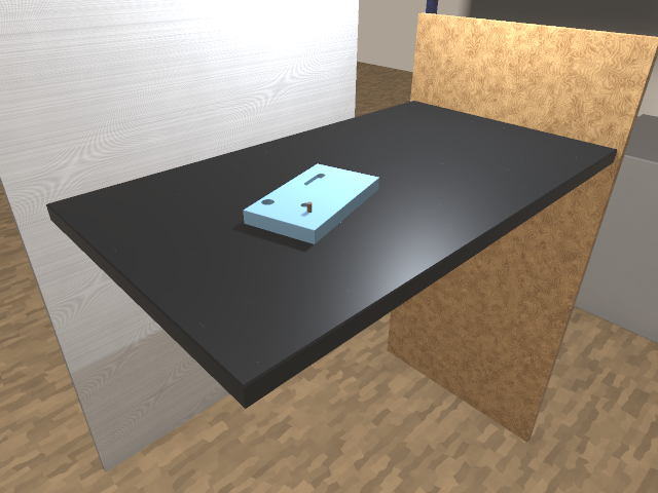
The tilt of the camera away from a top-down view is 59°.
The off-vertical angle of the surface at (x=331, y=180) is 90°.
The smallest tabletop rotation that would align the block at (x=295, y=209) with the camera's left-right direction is 61°.
